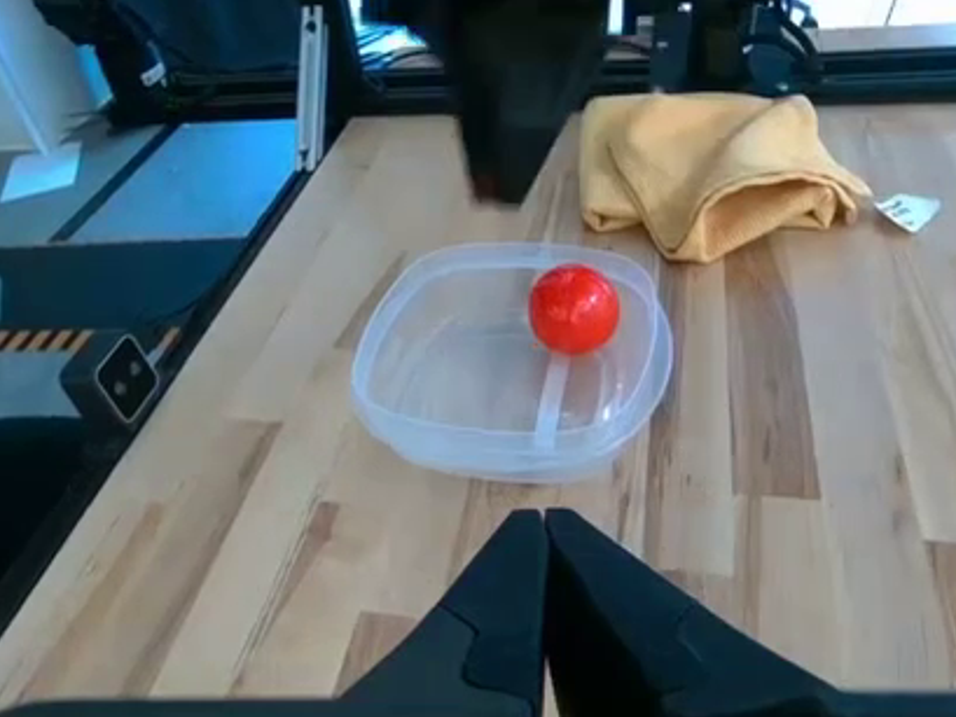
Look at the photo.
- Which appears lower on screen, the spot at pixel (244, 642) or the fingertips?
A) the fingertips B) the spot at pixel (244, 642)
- B
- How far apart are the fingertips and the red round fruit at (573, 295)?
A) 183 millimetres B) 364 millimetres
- B
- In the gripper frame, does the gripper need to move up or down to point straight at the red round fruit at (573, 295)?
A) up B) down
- B
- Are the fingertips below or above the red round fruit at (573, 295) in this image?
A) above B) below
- B
